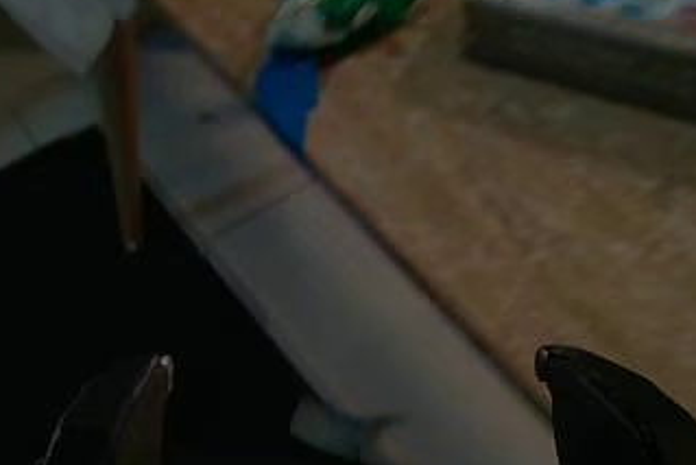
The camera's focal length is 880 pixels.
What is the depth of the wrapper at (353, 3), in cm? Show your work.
Real size ≈ 4.0 cm
Edge pixels: (280, 3), (415, 3)
Size in the image = 415 - 280 = 135 px
Depth = focal length * real size / size in the image = 880 * 4.0 / 135 = 26.1 cm
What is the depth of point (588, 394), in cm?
9.3
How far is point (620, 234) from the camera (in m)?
0.196
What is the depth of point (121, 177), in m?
1.034
